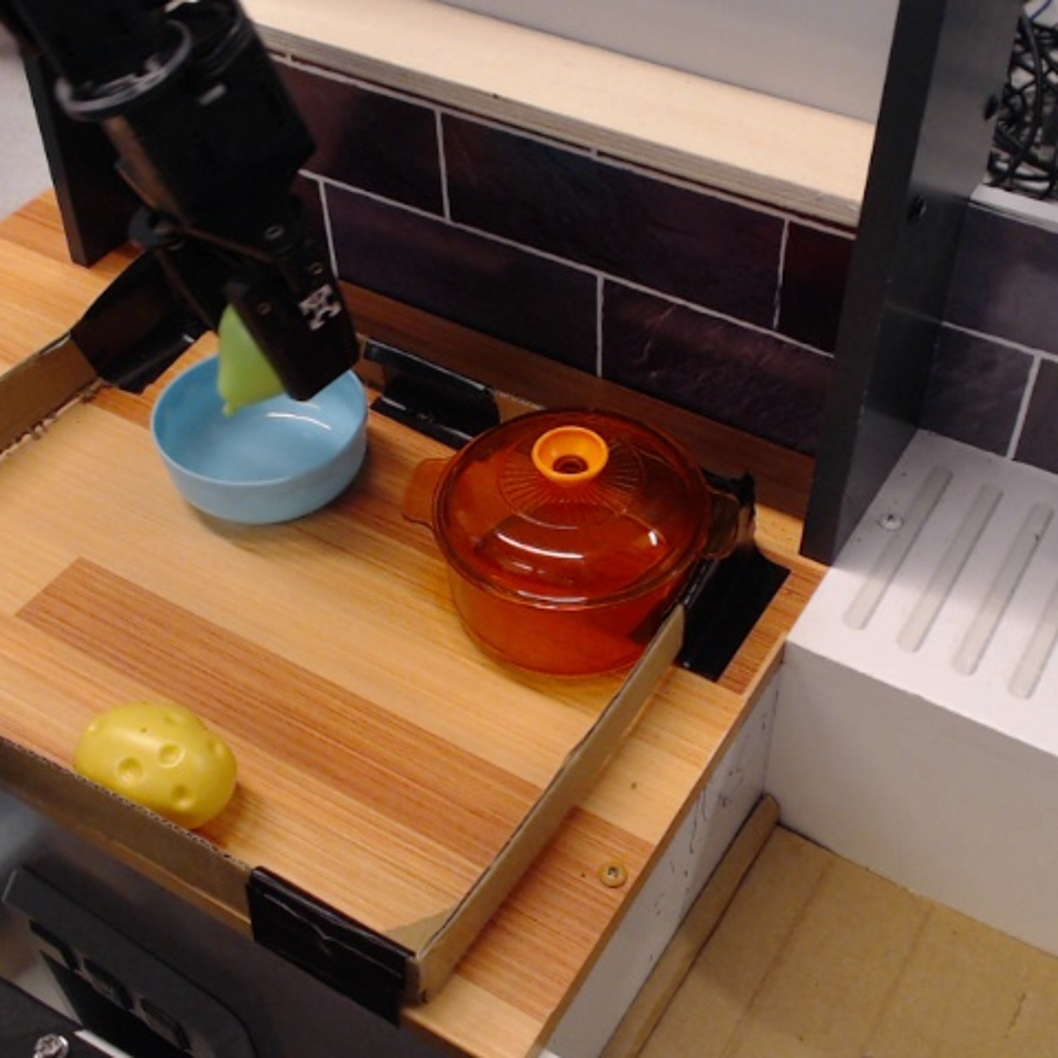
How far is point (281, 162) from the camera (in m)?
0.396
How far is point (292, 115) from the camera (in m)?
0.391
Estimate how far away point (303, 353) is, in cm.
41.6
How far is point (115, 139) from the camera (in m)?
0.381
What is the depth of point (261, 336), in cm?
39.4
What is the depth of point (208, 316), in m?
0.446
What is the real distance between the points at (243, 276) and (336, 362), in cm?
4.0
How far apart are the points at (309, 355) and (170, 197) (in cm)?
6.4
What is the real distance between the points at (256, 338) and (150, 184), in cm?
5.2
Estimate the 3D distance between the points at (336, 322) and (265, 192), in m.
0.045
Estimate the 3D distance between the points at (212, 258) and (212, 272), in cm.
2.6
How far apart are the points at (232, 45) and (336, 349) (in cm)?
9.6
